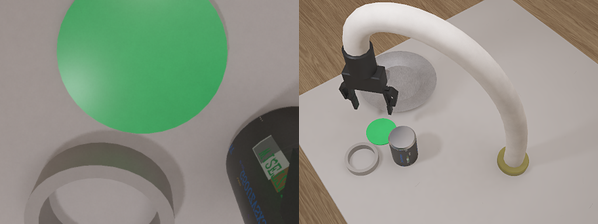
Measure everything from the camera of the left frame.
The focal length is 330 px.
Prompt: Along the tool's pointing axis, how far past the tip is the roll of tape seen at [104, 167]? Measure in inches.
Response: 3.5 in

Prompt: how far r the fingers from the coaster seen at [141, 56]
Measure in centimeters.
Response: 10.9 cm

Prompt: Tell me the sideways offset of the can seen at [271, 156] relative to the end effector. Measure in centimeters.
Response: right: 7.2 cm

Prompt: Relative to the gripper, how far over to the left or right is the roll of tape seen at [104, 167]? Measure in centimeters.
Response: left: 1.4 cm

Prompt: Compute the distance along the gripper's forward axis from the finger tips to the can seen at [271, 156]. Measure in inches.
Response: 2.9 in

